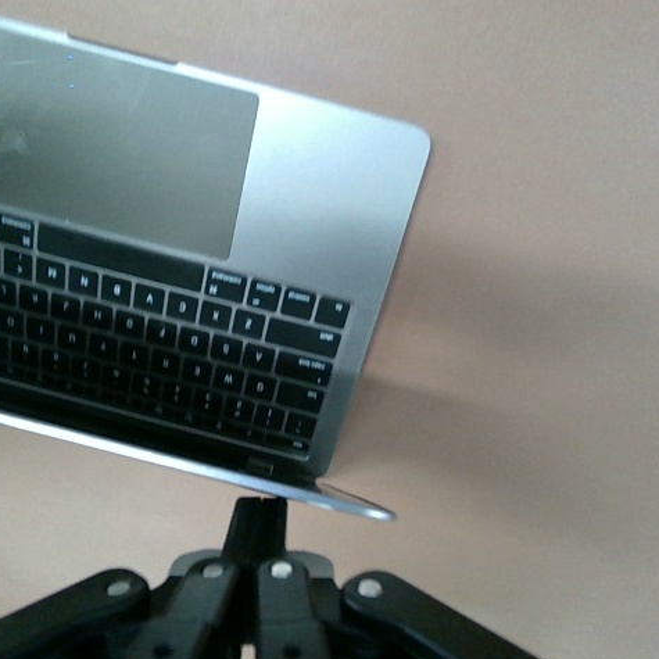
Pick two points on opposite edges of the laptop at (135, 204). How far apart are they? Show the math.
Real span ≈ 21.2 cm
Edge pixels: (75, 441), (172, 62)
Span in pixels = √((172 - 75)² + (441 - 62)²) = 391 px
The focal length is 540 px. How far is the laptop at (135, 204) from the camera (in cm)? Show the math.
Distance from the camera = focal length · real span / span in pixels = 540 · 21.2 / 391 = 29.3 cm
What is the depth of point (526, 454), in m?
0.322
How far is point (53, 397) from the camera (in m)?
0.327
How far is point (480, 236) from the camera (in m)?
0.276
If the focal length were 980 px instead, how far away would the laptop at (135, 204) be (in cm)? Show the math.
Distance from the camera = focal length · real span / span in pixels = 980 · 21.2 / 391 = 53.1 cm
